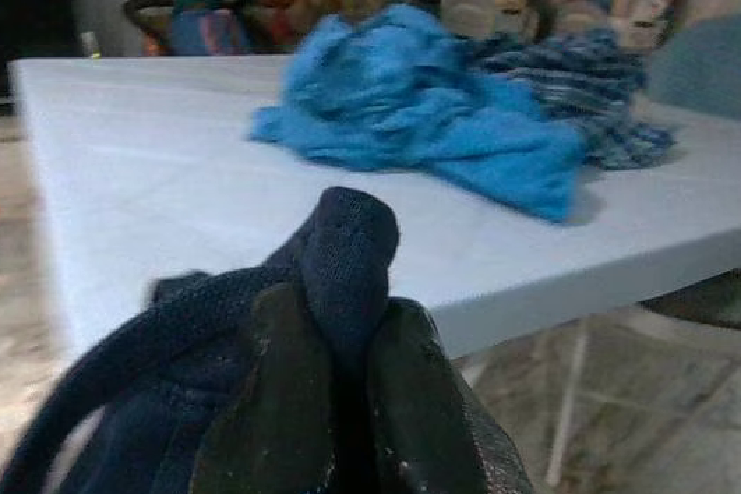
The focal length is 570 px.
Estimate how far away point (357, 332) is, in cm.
7.9
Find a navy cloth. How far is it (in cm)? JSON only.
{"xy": [584, 81], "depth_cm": 53.8}
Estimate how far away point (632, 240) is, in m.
0.37
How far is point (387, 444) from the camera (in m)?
0.06
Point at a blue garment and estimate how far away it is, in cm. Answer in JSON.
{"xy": [383, 94], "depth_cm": 46.9}
